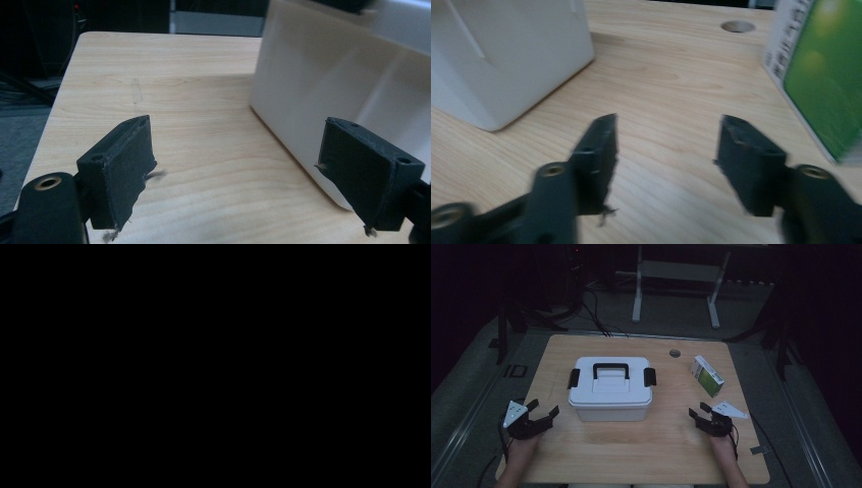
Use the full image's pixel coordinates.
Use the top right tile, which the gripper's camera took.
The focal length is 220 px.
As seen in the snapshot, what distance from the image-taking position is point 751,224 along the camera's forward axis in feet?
0.42

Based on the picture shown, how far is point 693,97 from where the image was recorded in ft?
0.72

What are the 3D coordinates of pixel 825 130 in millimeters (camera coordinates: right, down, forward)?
(126, 6, 155)

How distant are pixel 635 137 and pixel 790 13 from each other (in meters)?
0.17

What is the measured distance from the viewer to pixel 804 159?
15.8cm

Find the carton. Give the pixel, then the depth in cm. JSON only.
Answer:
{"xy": [821, 76], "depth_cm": 15.4}

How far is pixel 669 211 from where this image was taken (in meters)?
0.14

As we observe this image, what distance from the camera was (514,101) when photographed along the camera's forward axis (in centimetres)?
20.3

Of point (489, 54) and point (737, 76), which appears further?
point (737, 76)

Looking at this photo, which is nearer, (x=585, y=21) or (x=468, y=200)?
(x=468, y=200)

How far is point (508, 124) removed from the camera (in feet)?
0.69

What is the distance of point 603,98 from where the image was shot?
0.23m

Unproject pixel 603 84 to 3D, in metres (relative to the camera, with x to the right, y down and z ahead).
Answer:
(-0.047, -0.041, 0.248)

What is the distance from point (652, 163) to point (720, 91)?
109 mm

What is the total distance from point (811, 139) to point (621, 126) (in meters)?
0.15

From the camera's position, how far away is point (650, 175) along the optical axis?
15.9 cm

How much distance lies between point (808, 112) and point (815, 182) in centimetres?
13.7

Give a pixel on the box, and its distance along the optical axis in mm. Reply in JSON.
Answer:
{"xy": [507, 56], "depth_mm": 185}

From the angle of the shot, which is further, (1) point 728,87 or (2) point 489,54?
(1) point 728,87
